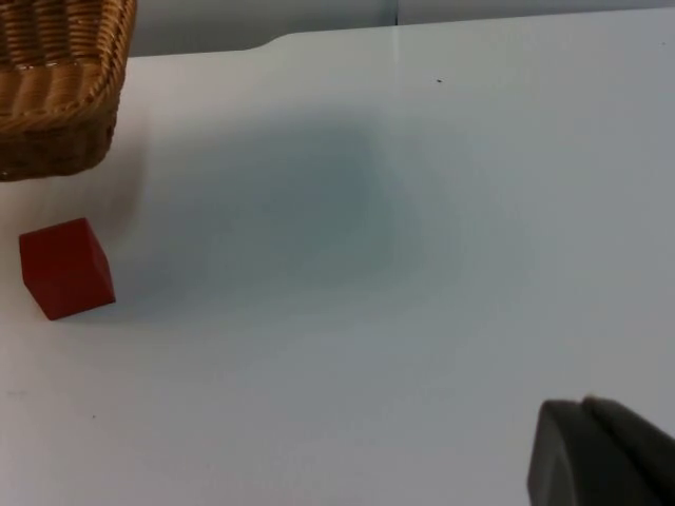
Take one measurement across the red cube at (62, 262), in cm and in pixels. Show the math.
True size: about 6.6 cm
Endpoints: (53, 227), (77, 312)
Size in pixels = sqrt((77 - 53)^2 + (312 - 227)^2) = 88 px
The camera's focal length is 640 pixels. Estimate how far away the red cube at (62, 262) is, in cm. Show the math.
Distance from the camera = focal length * true size / size in pixels = 640 * 6.6 / 88 = 48.0 cm
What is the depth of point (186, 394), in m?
0.443
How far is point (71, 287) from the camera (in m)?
0.470
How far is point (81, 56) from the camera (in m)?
0.562
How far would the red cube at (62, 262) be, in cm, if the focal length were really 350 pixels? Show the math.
Distance from the camera = focal length * true size / size in pixels = 350 * 6.6 / 88 = 26.2 cm
